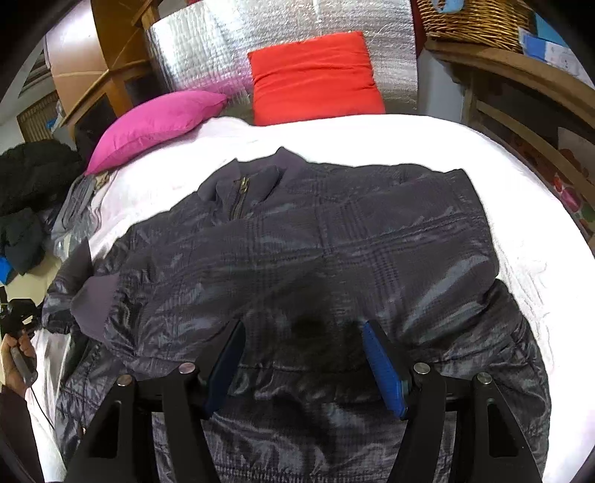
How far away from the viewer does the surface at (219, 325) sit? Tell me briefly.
150 mm from the camera.
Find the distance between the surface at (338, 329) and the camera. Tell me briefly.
137 mm.
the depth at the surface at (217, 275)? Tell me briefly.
Approximately 176 mm.
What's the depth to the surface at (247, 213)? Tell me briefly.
Roughly 253 mm.
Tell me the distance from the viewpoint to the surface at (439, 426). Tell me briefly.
About 43 mm from the camera.
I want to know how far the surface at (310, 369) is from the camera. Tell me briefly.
Maybe 123 mm.
